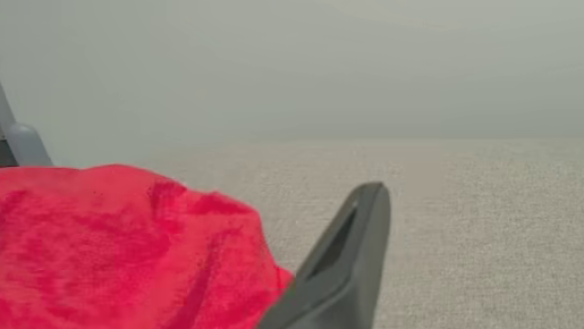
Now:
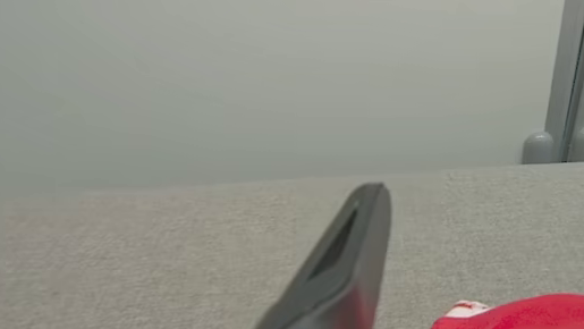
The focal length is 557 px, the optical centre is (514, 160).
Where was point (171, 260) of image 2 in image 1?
[453, 172]
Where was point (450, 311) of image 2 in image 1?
out of view
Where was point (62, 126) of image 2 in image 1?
[322, 101]
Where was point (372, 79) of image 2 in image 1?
[554, 71]
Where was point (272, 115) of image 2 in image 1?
[474, 98]
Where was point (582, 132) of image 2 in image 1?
out of view
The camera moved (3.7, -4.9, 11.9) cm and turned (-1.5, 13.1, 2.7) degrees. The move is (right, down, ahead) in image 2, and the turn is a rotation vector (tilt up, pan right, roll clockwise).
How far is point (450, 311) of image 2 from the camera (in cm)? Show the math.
Same point in image 1: out of view, so can't triangulate
Depth ≈ 26.6 cm
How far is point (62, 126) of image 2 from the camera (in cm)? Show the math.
Same point in image 1: (322, 101)
Lens distortion: too large to triangulate
Depth ≈ 56.5 cm
